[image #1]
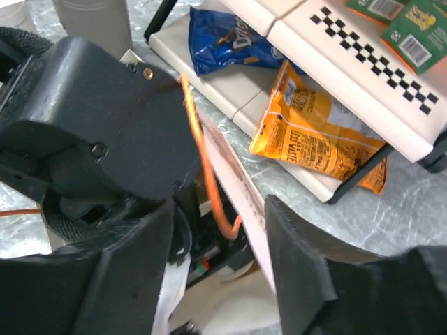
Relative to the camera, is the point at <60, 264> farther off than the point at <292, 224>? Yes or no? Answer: No
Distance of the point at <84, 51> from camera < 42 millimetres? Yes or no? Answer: No
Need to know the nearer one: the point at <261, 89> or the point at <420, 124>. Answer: The point at <420, 124> is nearer the lens.
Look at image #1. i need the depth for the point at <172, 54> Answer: 528 millimetres from the camera.
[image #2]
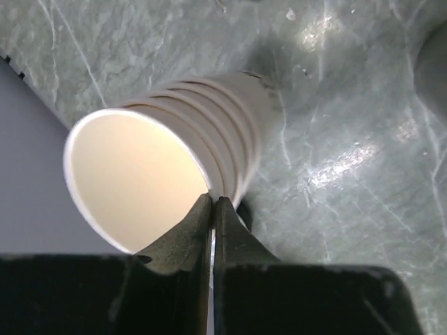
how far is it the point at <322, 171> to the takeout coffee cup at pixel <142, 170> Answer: About 224 millimetres.
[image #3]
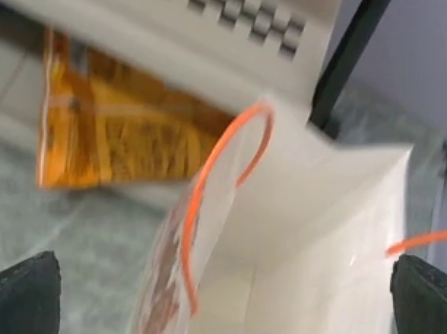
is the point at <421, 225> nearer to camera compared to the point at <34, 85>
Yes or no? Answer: No
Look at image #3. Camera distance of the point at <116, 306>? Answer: Roughly 530 millimetres from the viewpoint.
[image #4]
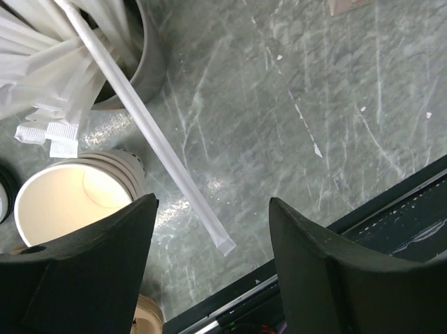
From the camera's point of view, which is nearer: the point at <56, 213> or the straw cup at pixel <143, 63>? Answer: The straw cup at pixel <143, 63> is nearer.
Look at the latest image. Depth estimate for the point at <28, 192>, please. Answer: Looks like 204 millimetres.
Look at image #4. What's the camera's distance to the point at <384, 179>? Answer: 416 millimetres from the camera.
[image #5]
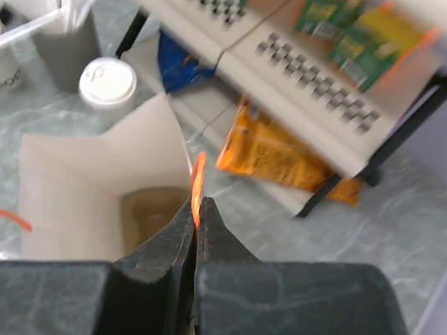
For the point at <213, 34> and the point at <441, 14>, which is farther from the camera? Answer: The point at <213, 34>, I'd say.
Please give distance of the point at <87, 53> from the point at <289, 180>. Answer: It comes to 414 millimetres.
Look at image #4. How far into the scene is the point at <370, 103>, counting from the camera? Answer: Its depth is about 387 millimetres.
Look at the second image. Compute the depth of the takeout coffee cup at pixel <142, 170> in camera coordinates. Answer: Somewhere near 194 millimetres.
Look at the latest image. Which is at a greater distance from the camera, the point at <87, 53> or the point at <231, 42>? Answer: The point at <87, 53>, it's more distant.
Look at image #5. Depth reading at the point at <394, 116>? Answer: Estimated at 440 millimetres.
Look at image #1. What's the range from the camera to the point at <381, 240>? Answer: The point at <381, 240> sits about 505 millimetres away.
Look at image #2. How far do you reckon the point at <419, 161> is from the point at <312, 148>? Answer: 106 millimetres
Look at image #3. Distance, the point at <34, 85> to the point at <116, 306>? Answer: Approximately 227 millimetres.
